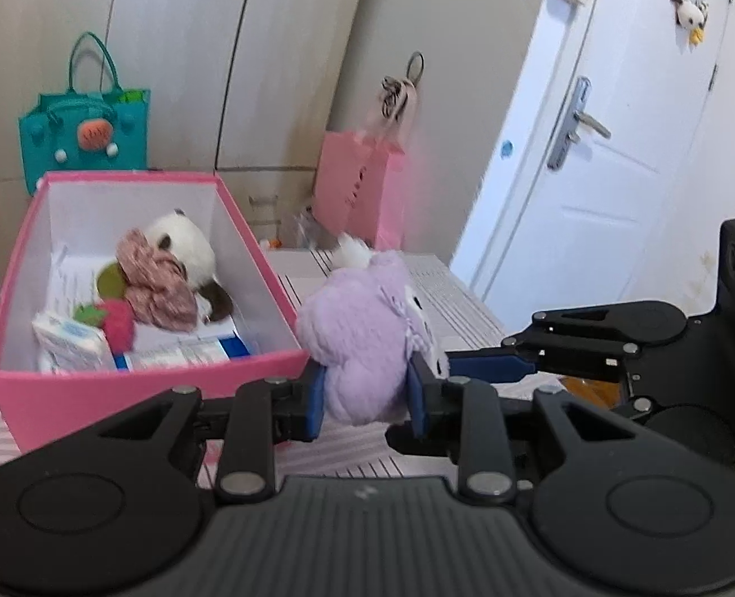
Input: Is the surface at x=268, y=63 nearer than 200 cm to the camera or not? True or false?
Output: true
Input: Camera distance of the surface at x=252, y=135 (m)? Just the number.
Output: 1.130
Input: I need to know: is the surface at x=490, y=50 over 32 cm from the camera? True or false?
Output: true
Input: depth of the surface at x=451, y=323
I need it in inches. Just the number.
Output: 21.3
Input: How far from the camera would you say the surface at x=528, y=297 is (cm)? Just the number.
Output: 110.2
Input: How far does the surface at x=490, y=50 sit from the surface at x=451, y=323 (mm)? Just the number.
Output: 581
